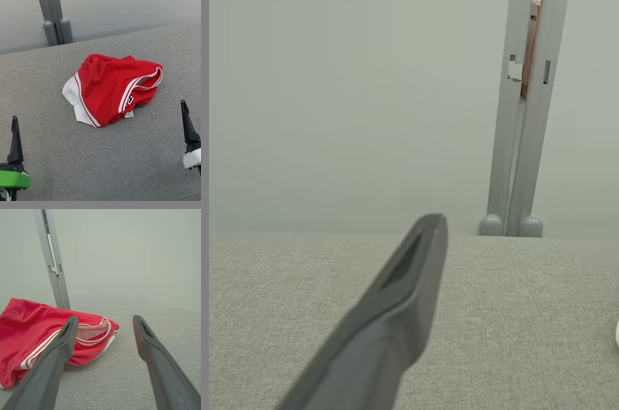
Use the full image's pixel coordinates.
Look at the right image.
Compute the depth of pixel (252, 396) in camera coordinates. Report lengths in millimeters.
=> About 266 millimeters.
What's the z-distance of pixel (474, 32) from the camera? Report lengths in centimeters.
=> About 63.3 centimeters.
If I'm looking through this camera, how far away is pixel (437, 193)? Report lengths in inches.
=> About 29.1 inches.
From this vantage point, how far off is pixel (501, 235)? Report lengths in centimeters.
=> About 76.3 centimeters.
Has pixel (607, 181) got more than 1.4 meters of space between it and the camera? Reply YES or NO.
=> NO.
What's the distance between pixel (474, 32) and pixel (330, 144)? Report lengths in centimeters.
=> About 26.5 centimeters.
